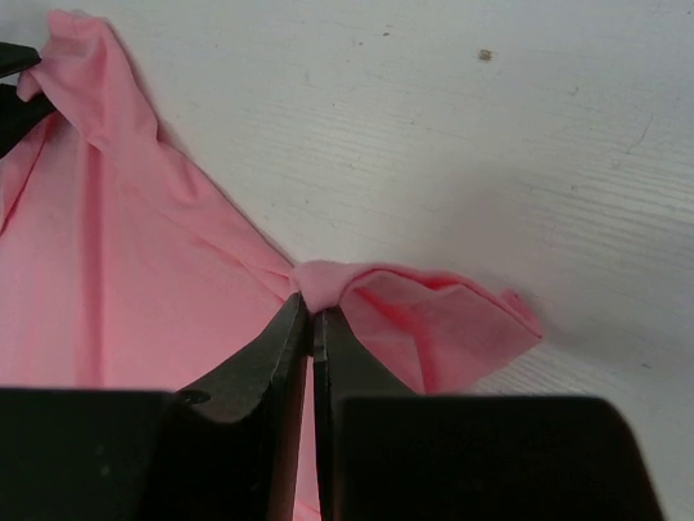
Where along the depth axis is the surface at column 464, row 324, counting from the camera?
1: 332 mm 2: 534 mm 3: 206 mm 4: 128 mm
3
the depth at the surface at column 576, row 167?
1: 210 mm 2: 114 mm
1
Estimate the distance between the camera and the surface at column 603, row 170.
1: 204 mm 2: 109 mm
1
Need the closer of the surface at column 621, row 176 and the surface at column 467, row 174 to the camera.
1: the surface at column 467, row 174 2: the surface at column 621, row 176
2
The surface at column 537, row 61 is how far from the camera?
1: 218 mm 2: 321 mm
1
